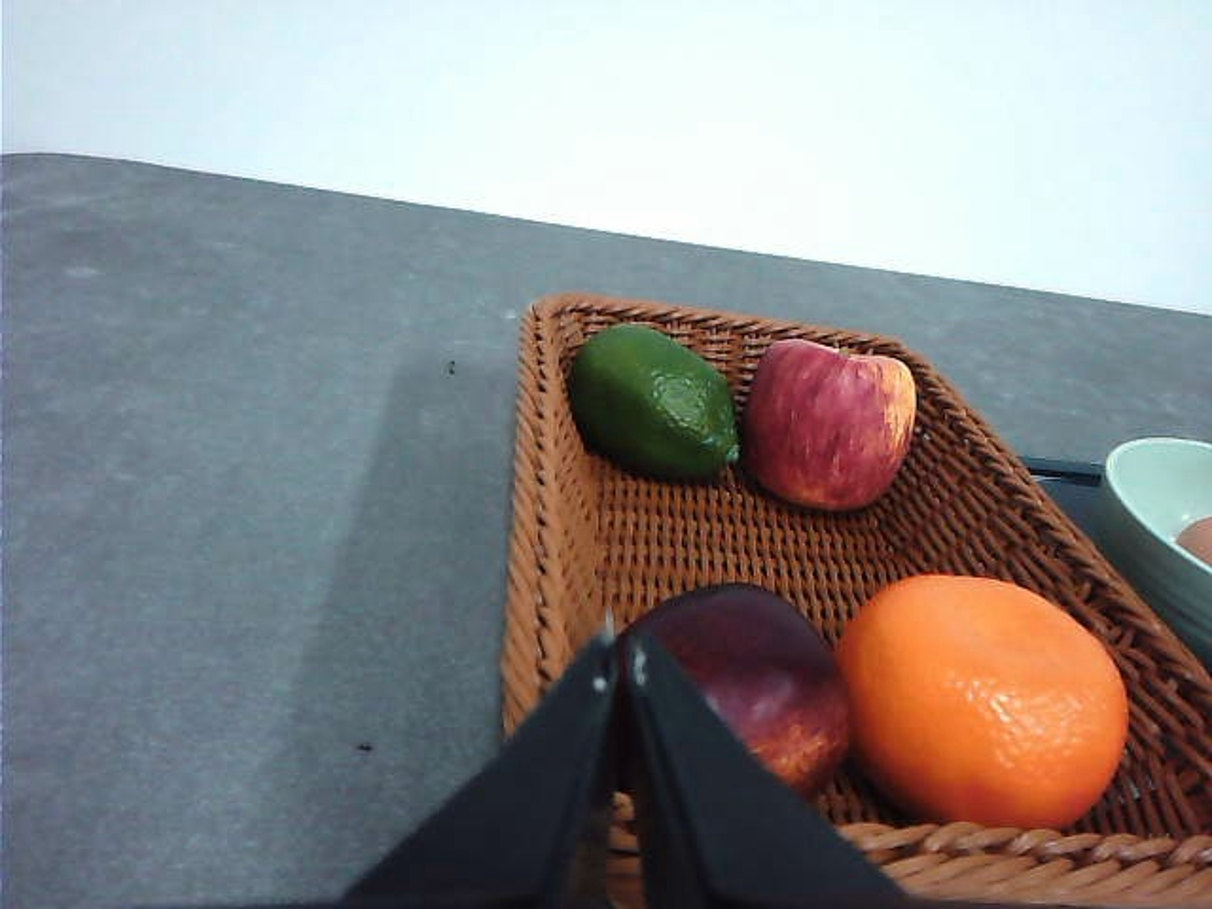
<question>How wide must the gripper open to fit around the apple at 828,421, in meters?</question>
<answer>Close to 0.069m.</answer>
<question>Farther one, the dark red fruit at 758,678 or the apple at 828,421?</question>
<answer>I'd go with the apple.</answer>
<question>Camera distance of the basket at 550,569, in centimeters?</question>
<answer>Roughly 23.0cm from the viewpoint.</answer>
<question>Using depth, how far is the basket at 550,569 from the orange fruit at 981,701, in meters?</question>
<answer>Straight line: 0.114m.</answer>
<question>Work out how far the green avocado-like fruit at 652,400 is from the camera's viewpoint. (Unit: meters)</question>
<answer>Around 0.352m.</answer>
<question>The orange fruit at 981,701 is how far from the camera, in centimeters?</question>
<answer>Approximately 21.6cm.</answer>
